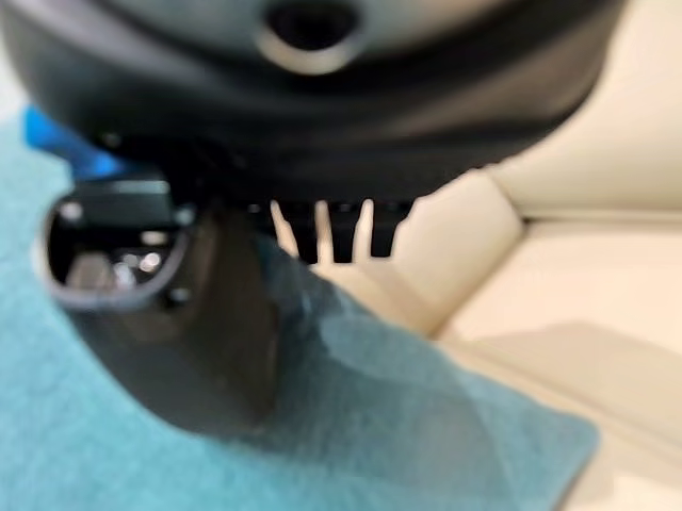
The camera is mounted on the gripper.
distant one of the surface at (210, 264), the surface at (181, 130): the surface at (210, 264)
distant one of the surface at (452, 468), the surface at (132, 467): the surface at (452, 468)
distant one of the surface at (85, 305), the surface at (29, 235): the surface at (29, 235)
